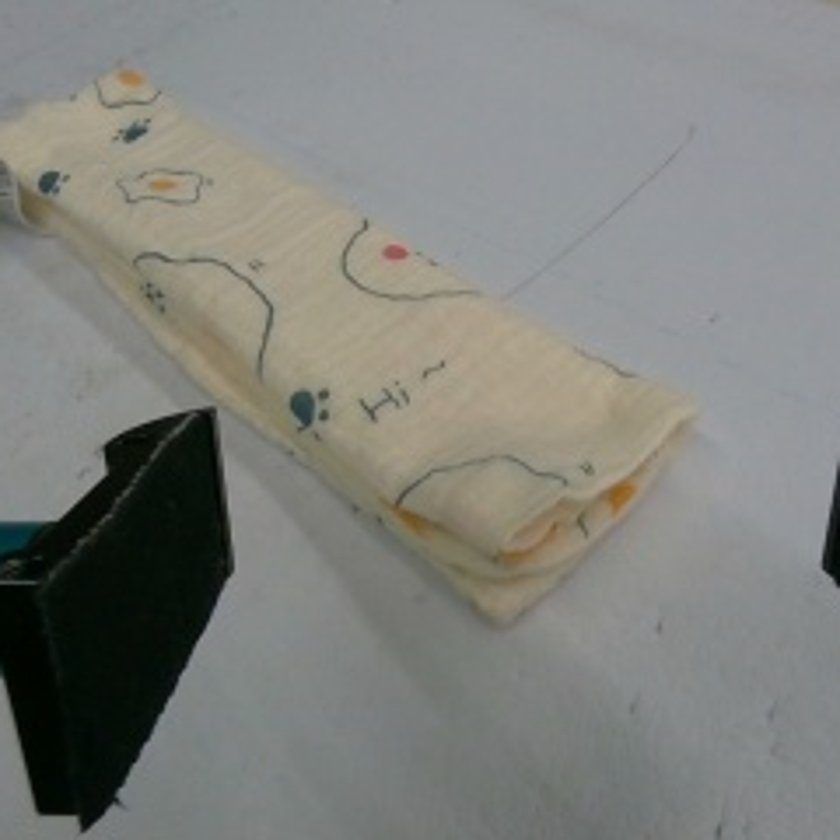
Q1. To grasp the fabric, what opening width is needed, in centimeters? Reply in plain English.
A1. Width-wise, the fabric comes in at 7.0 centimeters.

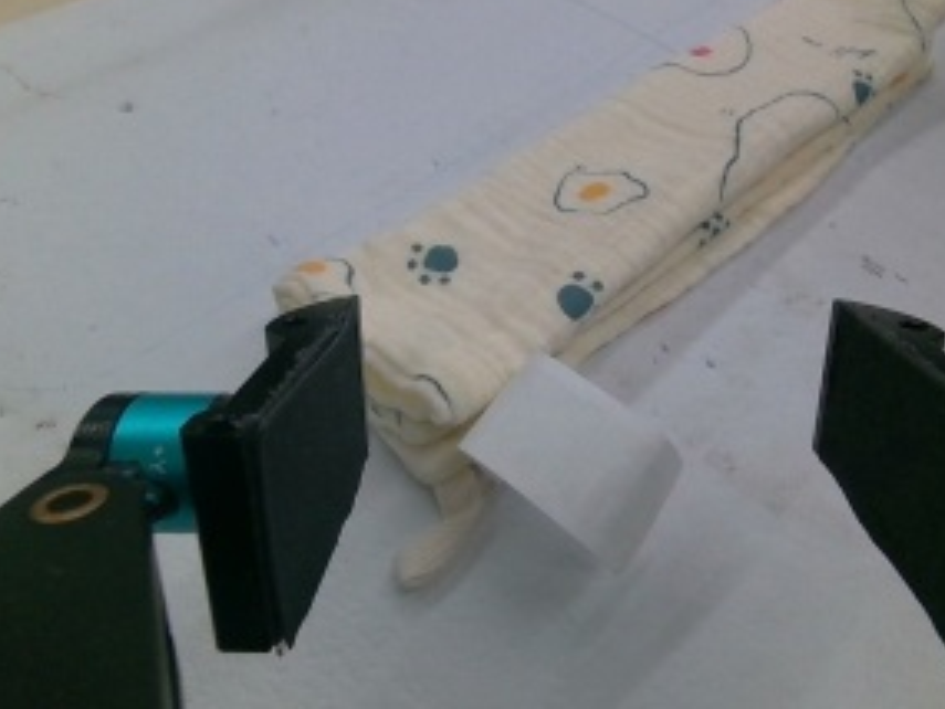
Q2. To grasp the white tag, what opening width is needed, in centimeters? Reply in plain English.
A2. Width-wise, the white tag comes in at 2.9 centimeters.

